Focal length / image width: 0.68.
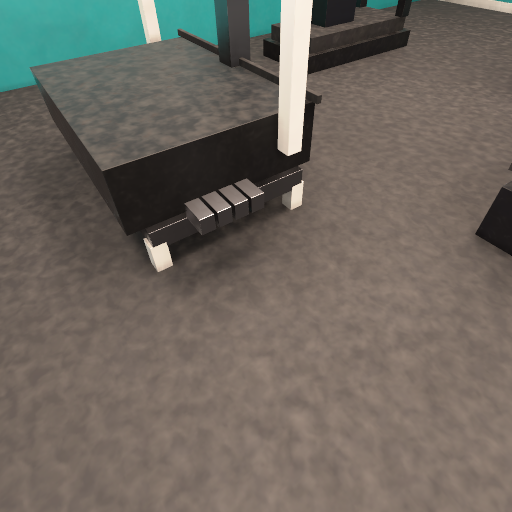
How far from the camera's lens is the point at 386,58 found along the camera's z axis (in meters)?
2.783

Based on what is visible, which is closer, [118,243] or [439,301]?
[439,301]

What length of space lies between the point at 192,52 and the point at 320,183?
2.823ft

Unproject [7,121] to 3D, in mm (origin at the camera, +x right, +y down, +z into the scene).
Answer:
(-1514, -819, 2140)

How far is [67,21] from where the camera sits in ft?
8.035

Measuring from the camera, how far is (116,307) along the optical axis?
1.149 meters

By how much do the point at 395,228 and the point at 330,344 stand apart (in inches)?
23.86

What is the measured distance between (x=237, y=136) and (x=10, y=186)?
1.210 m

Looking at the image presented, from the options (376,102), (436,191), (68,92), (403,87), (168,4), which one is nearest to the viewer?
(68,92)

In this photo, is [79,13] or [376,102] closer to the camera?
[376,102]

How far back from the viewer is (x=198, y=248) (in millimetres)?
1333

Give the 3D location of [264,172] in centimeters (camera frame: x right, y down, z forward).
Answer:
(3.2, -31.0, 130.3)

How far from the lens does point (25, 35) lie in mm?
2367

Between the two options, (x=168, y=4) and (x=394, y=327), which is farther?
(x=168, y=4)

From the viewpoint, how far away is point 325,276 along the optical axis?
1.221 m

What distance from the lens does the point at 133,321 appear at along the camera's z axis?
43.68 inches

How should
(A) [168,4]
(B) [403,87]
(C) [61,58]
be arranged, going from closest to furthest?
(B) [403,87]
(C) [61,58]
(A) [168,4]

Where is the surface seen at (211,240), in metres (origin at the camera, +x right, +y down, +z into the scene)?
(-0.172, -0.060, 1.362)

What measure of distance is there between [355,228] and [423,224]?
0.273 meters

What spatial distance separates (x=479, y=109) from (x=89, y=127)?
2167mm

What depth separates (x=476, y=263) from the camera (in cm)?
124.8

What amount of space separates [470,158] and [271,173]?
1.090 m

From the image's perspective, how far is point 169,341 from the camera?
41.61 inches
